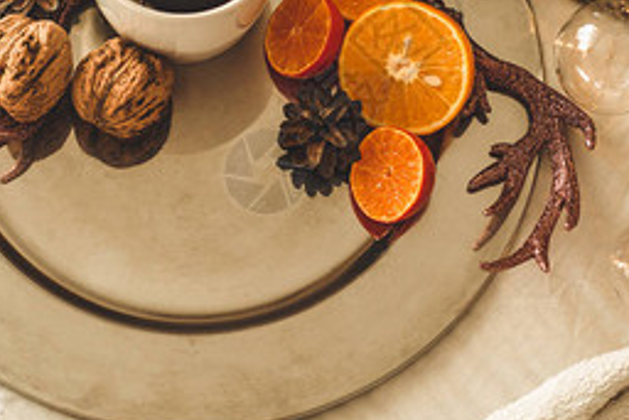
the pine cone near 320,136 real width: 0.036 m
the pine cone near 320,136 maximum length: 0.055 m
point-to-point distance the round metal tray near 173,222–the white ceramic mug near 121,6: 0.114 m
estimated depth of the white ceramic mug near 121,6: 0.621 m
